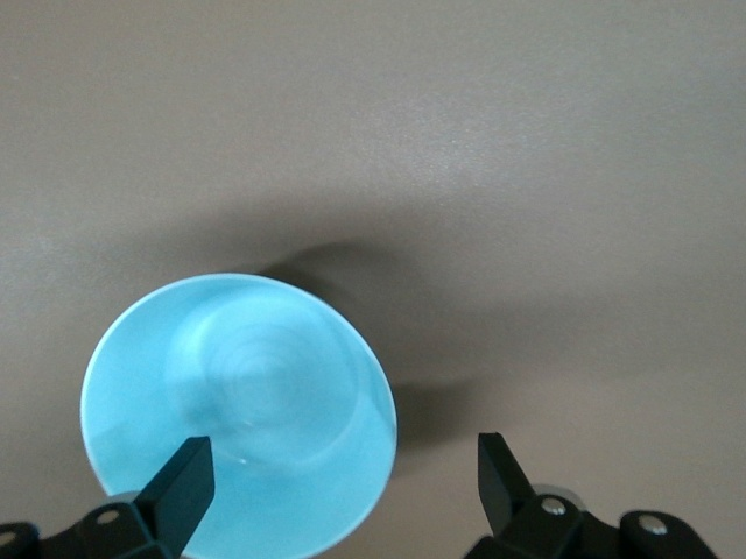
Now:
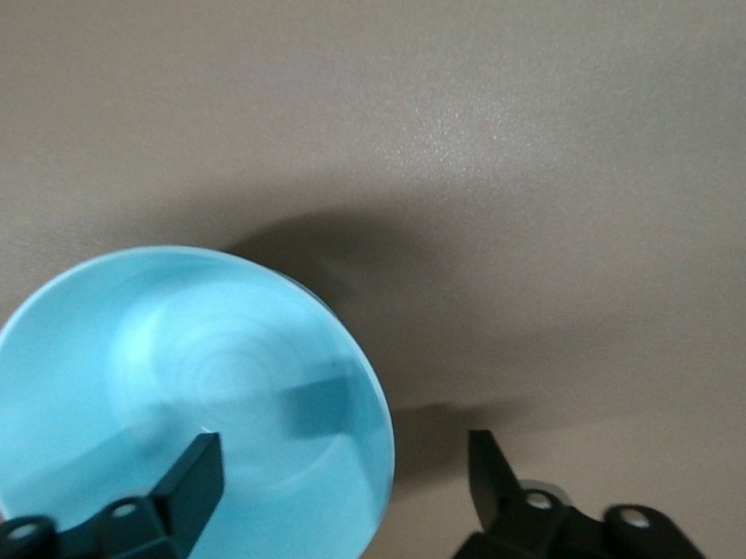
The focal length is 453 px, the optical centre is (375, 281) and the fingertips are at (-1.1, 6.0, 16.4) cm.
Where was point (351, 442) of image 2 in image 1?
[361, 425]
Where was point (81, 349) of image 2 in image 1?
[150, 352]
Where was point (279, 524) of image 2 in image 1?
[301, 494]
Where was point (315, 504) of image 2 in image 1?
[331, 477]
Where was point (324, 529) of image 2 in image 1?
[341, 493]
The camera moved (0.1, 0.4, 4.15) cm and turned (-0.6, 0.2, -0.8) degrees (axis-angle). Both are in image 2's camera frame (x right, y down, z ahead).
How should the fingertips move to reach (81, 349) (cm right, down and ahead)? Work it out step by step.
In image 1: (150, 352)
Lens distortion: small
Without the rotation = (150, 352) rotated by (0.6, -0.2, 0.8) degrees = (147, 344)
Parallax in x = 147 − 81 = 66 px
Pixels from centre = 147 − 375 = -228 px
Depth = (focal length × move right − pixels from centre × move ahead) ÷ parallax = (453 × 0.1 − (-228) × 4.15) ÷ 66 = (45.3 − (-946.2)) ÷ 66 = 991.5 ÷ 66 = 15.0 cm
Right of the camera ≈ -9.9 cm
Down from the camera ≈ 2.3 cm
Offset = (right, down, depth) − fingertips = (-9.9, 2.3, 15.0) − (-1.1, 6.0, 16.4) = (-8.8, -3.7, -1.4) cm
Between the fingers? no
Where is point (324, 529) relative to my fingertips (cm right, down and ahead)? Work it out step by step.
In image 1: (341, 493)
Lens distortion: small
Without the rotation = (341, 493) rotated by (0.6, -0.2, 0.8) degrees = (337, 487)
Parallax in y = 487 − 529 = -42 px
Pixels from centre = 487 − 281 = 206 px
Depth = (focal length × move down − pixels from centre × move ahead) ÷ parallax = (453 × 0.4 − 206 × 4.15) ÷ (-42) = (181.2 − 854.9) ÷ (-42) = -673.7 ÷ (-42) = 16.0 cm
Right of the camera = (x − centre x) × depth ÷ focal length = (324 − 375) × 16.0 ÷ 453 = -1.8 cm
Down from the camera = (y − centre y) × depth ÷ focal length = (529 − 281) × 16.0 ÷ 453 = 8.8 cm
Offset = (right, down, depth) − fingertips = (-1.8, 8.8, 16.0) − (-1.1, 6.0, 16.4) = (-0.7, 2.8, -0.4) cm
Between the fingers? no
